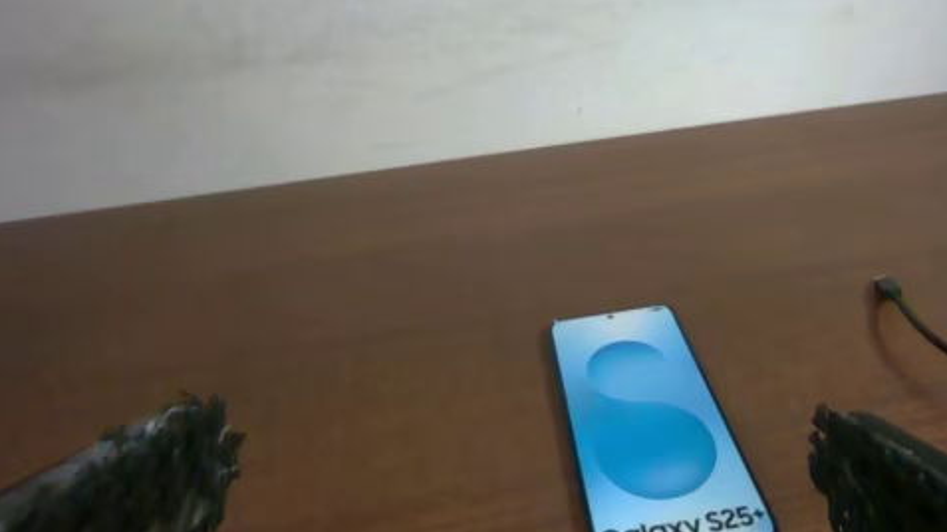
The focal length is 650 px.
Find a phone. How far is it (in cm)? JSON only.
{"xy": [676, 501], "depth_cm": 27.6}
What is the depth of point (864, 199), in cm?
50.1
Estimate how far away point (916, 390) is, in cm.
32.8
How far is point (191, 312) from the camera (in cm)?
44.6
